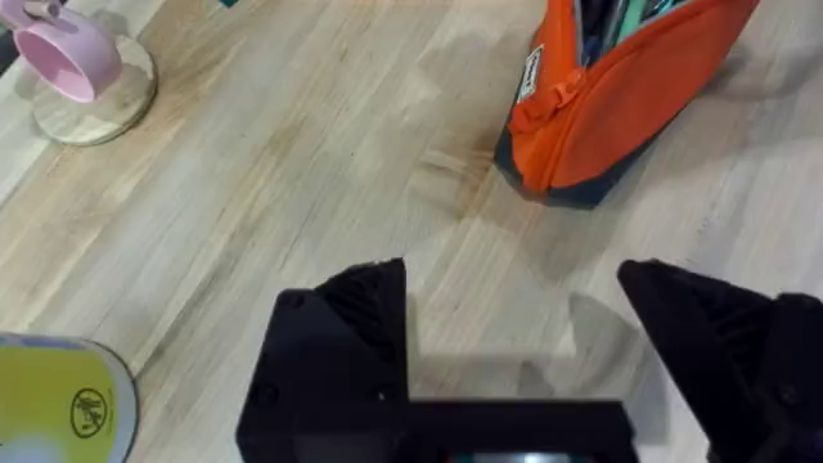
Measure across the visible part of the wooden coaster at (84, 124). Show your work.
Actual size: about 9.9 cm
Edges: (43, 129), (153, 65)
Size in pixels = sqrt((153 - 43)^2 + (129 - 65)^2) = 127 px
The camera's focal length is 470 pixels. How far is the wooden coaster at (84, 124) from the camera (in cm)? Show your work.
Depth = focal length * actual size / size in pixels = 470 * 9.9 / 127 = 36.6 cm
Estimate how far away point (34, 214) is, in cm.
35.5
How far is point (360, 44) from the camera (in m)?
0.369
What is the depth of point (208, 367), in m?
0.307
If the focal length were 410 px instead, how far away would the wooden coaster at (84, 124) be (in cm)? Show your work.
Depth = focal length * actual size / size in pixels = 410 * 9.9 / 127 = 32.0 cm
